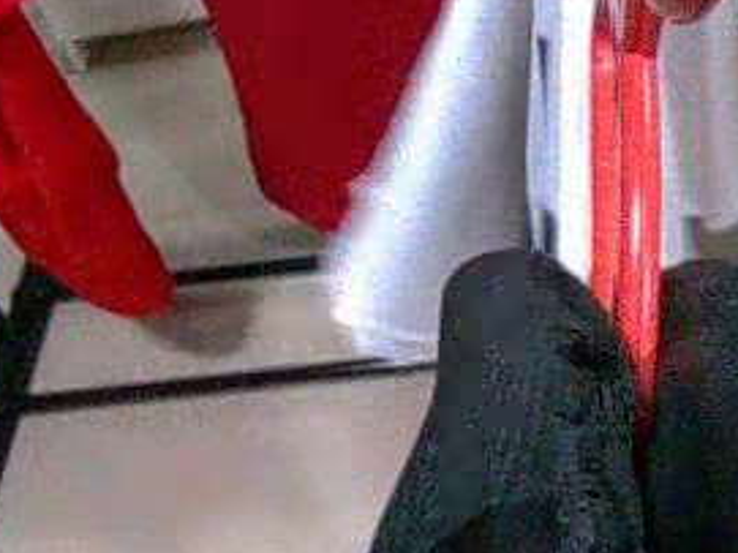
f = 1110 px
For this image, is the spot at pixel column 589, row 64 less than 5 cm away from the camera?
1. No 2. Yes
1. No
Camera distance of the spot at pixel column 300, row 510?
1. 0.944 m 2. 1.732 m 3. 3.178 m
1. 0.944 m
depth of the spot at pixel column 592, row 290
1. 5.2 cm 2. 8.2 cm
2. 8.2 cm
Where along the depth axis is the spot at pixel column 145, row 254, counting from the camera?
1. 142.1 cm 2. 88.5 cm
2. 88.5 cm
